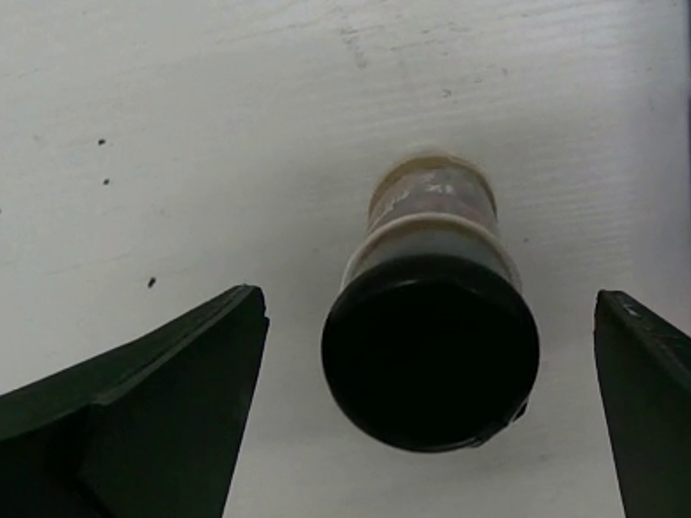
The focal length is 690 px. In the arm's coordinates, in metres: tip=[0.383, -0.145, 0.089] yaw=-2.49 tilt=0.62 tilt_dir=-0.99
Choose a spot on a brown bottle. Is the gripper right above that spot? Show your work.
Brown bottle: at (429, 362)
Spot straight below the gripper: (425, 304)
Gap right in the image ≈ 0.001 m
Gap up in the image ≈ -0.002 m
Image right, in the arm's axes = (cos(yaw), sin(yaw)) = (cos(-2.49), sin(-2.49)) = (-0.795, -0.606)
Image up, in the arm's axes = (-sin(yaw), cos(yaw)) = (0.606, -0.795)
Move = gap right × image right + gap up × image up = 0.001 × (-0.795, -0.606) + (-0.002) × (0.606, -0.795) = (-0.002, 0.001) m
Target = tip + move = (0.383, -0.145) + (-0.002, 0.001) = (0.381, -0.144) m
Distance to move = √((-0.002)² + 0.001²) = 0.002 m
Lined up (within 0.02 m)? 0.002 < 0.02, so yes
